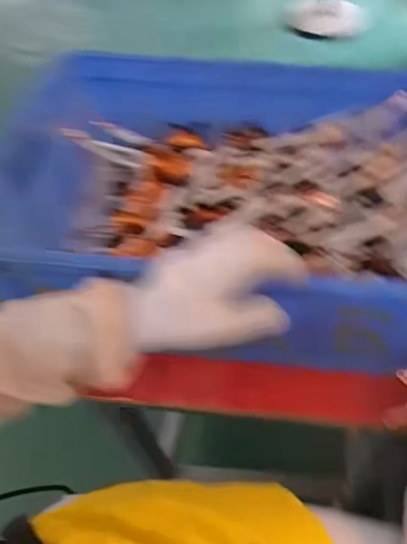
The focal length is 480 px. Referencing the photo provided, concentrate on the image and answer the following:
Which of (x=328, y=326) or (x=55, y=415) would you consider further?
(x=55, y=415)

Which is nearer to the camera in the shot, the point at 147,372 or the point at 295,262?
the point at 295,262

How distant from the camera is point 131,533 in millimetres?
422

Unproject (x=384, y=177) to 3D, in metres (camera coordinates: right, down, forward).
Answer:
(0.229, -0.118, 0.596)

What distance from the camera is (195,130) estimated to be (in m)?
0.817

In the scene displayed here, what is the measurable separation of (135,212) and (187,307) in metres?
0.315

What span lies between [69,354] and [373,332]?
35.6 cm

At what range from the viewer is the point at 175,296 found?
42.4 centimetres

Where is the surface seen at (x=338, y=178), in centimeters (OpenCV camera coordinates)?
(18.1, -12.3, 63.9)

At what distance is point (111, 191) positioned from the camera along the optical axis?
2.767 feet

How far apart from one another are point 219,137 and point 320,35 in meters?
2.103

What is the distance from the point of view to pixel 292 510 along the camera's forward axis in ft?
1.569

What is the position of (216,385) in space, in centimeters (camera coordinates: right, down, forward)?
(1.9, 15.1, 63.2)

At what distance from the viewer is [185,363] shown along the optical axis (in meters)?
0.650

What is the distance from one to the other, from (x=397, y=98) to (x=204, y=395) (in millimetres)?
491

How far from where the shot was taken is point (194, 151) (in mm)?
796

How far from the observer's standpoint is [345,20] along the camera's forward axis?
247.3 cm

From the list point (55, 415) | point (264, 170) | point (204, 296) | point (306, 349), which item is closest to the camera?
point (204, 296)

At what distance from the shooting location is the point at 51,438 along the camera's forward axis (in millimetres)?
765

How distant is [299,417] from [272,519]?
0.539 feet

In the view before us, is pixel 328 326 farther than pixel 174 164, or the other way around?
pixel 174 164

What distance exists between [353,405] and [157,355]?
0.267m

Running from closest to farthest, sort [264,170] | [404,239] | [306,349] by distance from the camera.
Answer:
[404,239] < [306,349] < [264,170]
